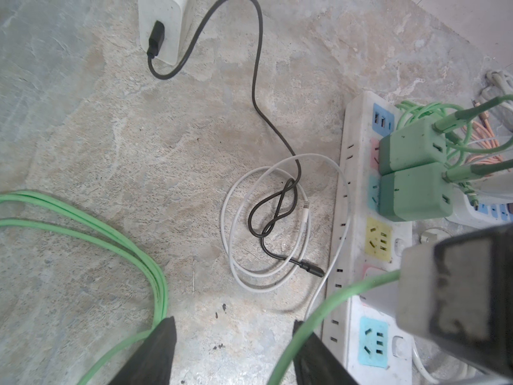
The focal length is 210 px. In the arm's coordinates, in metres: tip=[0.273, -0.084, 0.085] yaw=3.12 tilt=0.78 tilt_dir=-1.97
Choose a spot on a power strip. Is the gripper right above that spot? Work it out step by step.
Power strip: at (377, 237)
Spot straight below the gripper: (195, 300)
Error right in the image ≈ 0.169 m
Error up in the image ≈ 0.048 m
Image right, in the arm's axes = (cos(yaw), sin(yaw)) = (cos(3.12), sin(3.12)) = (-1.000, 0.022)
Image up, in the arm's axes = (-sin(yaw), cos(yaw)) = (-0.022, -1.000)
Move = error right × image right + error up × image up = 0.169 × (-1.000, 0.022) + 0.048 × (-0.022, -1.000) = (-0.170, -0.044) m
New position = tip + move = (0.273, -0.084) + (-0.170, -0.044) = (0.103, -0.128) m
Length of the move = √((-0.170)² + (-0.044)²) = 0.176 m
Lined up (within 0.02 m)? 0.176 ≥ 0.02, so no
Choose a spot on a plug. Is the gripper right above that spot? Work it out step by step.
Plug: at (157, 36)
Spot straight below the gripper: (195, 300)
Error right in the image ≈ -0.044 m
Error up in the image ≈ 0.179 m
Image right, in the arm's axes = (cos(yaw), sin(yaw)) = (cos(3.12), sin(3.12)) = (-1.000, 0.022)
Image up, in the arm's axes = (-sin(yaw), cos(yaw)) = (-0.022, -1.000)
Move = error right × image right + error up × image up = -0.044 × (-1.000, 0.022) + 0.179 × (-0.022, -1.000) = (0.040, -0.180) m
New position = tip + move = (0.273, -0.084) + (0.040, -0.180) = (0.313, -0.264) m
Length of the move = √(0.040² + (-0.180)²) = 0.184 m
Lined up (within 0.02 m)? 0.184 ≥ 0.02, so no
